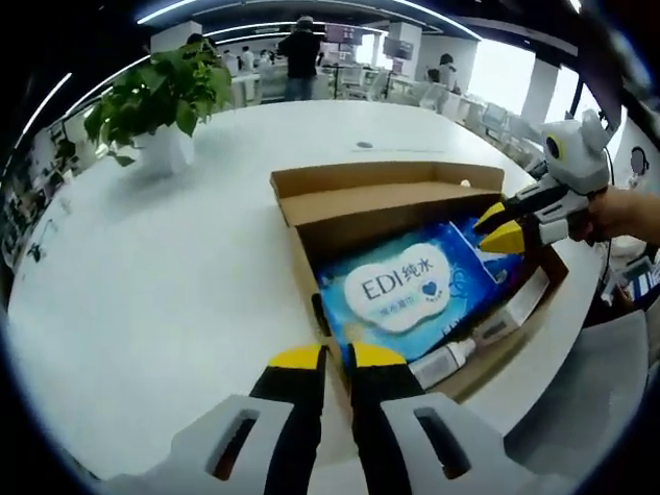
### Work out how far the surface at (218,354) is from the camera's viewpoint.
around 176 millimetres

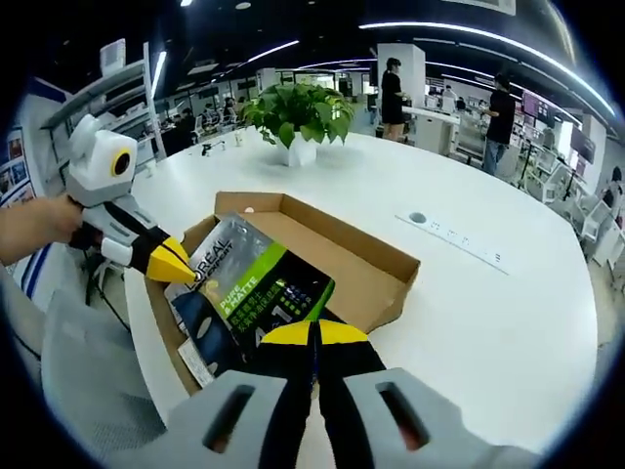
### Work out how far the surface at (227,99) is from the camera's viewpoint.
around 5034 millimetres

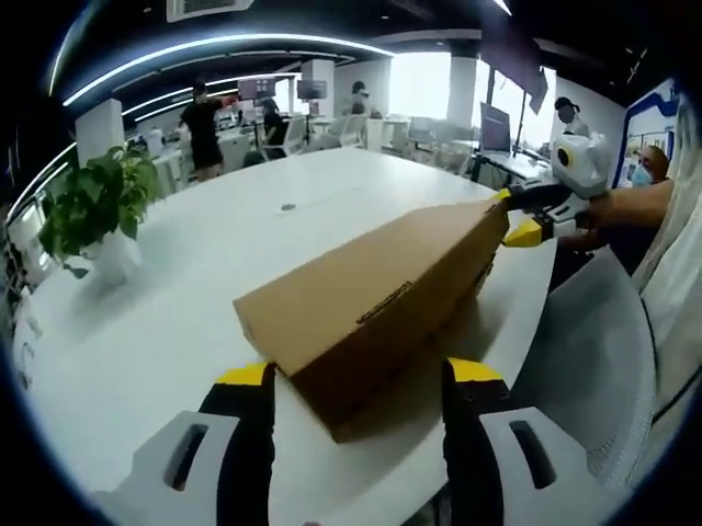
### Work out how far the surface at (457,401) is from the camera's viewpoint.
around 76 millimetres

